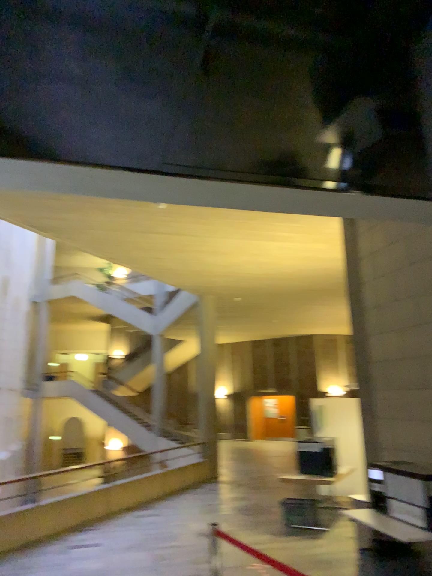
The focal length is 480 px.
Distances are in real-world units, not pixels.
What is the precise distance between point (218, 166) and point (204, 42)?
31.8 inches

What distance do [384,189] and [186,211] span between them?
1.04m

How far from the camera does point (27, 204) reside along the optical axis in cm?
247

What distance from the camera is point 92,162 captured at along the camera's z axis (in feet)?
6.84

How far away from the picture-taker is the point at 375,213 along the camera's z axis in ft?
8.38

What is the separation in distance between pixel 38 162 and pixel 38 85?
569 mm

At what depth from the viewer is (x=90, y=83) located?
5.09 ft

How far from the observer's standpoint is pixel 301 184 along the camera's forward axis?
2373 mm

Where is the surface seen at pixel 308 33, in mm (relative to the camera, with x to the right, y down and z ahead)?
(269, -715, 1378)

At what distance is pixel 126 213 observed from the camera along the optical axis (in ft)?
8.46

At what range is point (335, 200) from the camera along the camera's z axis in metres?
2.52

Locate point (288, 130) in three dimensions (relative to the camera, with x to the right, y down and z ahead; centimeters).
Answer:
(28, -59, 186)

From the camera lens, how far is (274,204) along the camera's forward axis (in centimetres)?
252

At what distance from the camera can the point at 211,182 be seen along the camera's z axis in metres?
2.33

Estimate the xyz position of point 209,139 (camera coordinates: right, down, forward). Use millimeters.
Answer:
(-24, -586, 1969)

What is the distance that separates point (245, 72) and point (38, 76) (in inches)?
25.9

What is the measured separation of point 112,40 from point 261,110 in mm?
582
